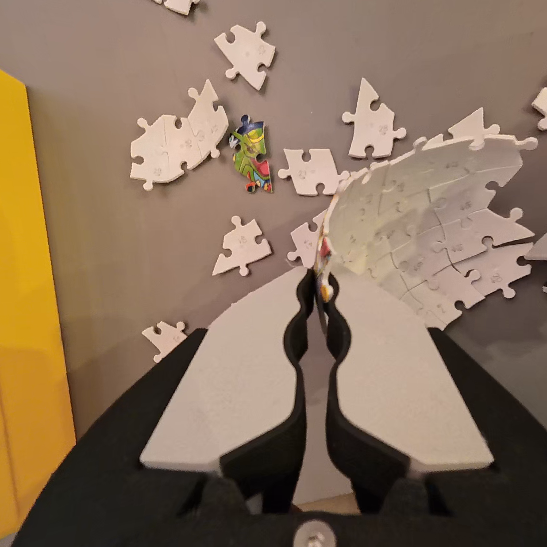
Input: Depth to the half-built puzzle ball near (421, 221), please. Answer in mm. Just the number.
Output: 177
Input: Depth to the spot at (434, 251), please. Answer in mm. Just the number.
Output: 183
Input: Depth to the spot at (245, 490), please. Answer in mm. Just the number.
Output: 68
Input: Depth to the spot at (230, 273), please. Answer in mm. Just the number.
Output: 234
